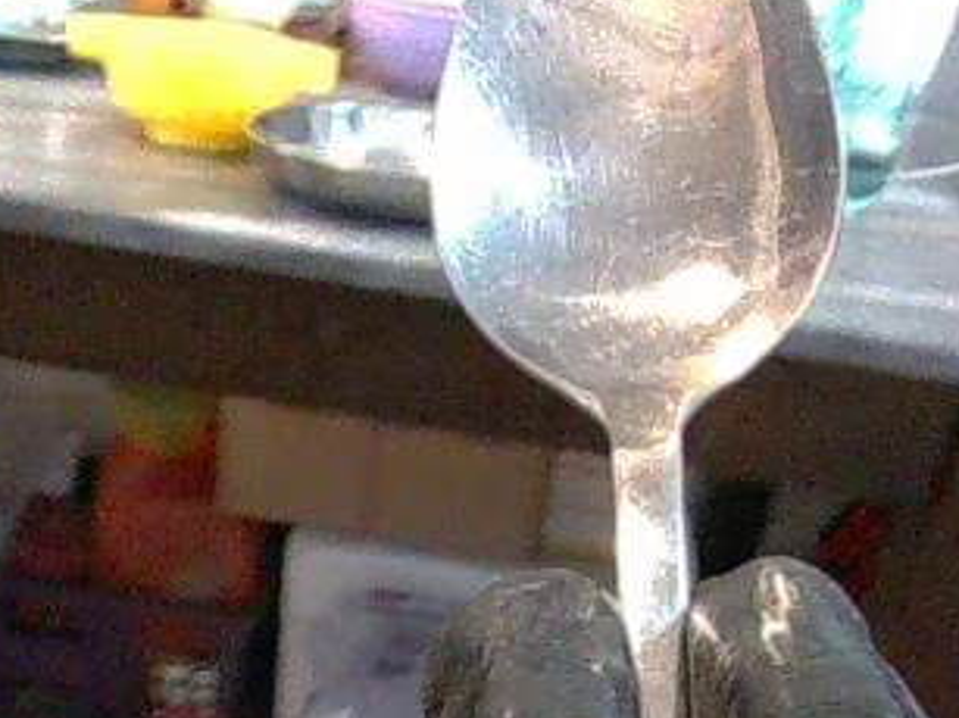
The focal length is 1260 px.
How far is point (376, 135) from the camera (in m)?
0.724
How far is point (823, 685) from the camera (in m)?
0.076
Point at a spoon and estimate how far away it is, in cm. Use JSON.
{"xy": [635, 163], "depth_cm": 12.4}
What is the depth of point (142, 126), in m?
0.711
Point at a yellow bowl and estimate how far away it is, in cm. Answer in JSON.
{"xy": [192, 79], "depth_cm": 67.6}
